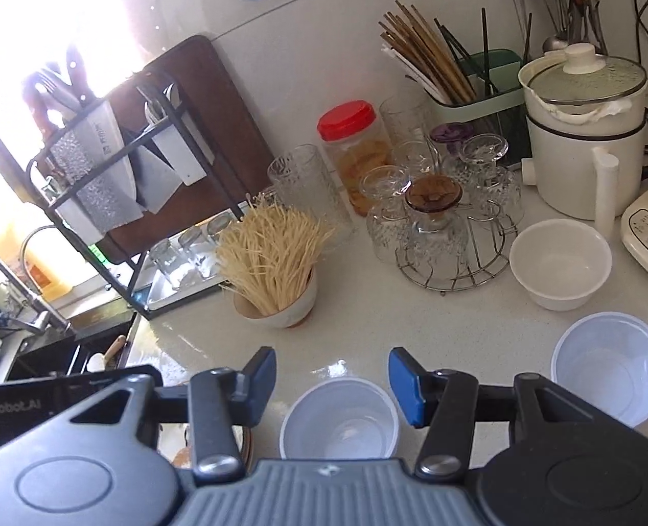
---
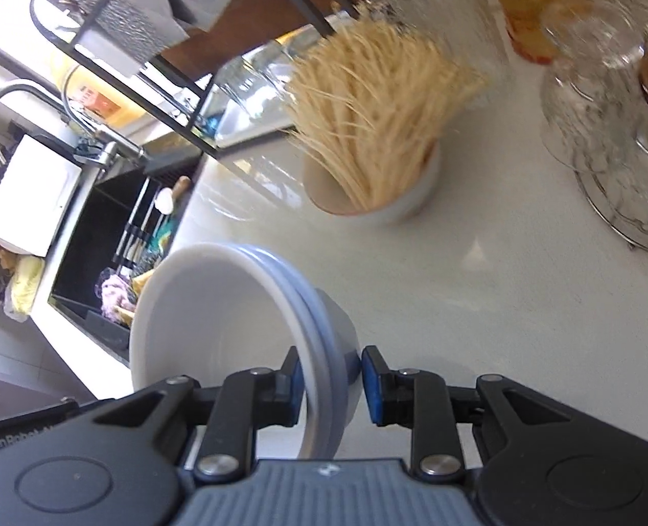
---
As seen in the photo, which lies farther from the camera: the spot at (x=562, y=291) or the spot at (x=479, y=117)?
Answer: the spot at (x=479, y=117)
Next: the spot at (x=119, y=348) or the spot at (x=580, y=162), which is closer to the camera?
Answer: the spot at (x=580, y=162)
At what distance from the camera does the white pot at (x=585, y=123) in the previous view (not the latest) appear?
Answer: 12.5 inches
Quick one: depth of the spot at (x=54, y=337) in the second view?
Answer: 29.0 inches
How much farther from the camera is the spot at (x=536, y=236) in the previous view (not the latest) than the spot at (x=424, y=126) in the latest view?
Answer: 5.8 inches
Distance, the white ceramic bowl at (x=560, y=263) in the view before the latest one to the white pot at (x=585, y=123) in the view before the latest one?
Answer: 6.5 inches
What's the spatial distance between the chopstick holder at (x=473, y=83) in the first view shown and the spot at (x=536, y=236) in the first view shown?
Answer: 9.6 inches
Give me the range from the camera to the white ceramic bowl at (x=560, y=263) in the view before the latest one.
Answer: 15.0 inches
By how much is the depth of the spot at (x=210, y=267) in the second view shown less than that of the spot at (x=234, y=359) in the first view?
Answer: 13.5 inches
